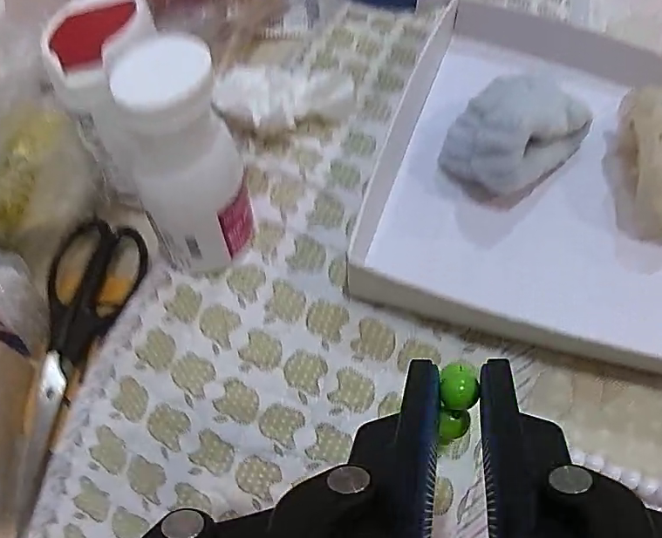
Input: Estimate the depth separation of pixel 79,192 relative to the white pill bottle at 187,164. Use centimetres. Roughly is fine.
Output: 6 centimeters
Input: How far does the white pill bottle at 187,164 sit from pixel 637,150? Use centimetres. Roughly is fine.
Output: 24 centimeters
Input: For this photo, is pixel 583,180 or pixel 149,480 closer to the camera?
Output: Pixel 149,480
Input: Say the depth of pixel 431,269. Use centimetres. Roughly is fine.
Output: 25 centimeters
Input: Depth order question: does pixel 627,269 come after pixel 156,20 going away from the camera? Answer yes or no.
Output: No
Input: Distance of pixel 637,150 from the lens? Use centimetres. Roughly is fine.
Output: 26 centimeters
